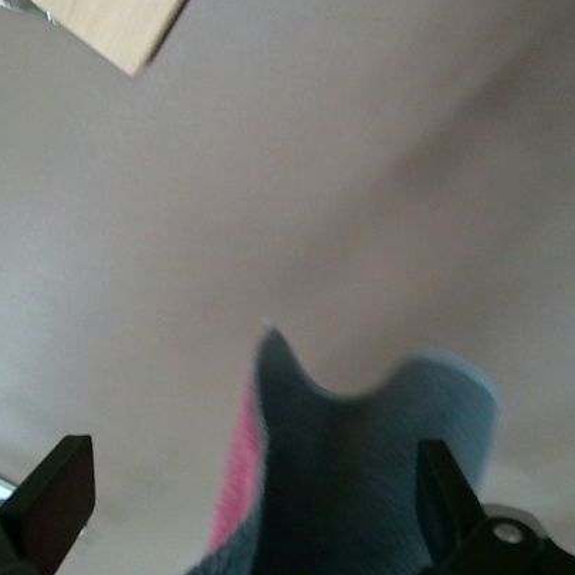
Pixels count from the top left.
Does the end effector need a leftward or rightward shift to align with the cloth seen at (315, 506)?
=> right
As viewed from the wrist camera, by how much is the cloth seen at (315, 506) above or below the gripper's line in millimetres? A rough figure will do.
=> 19 down
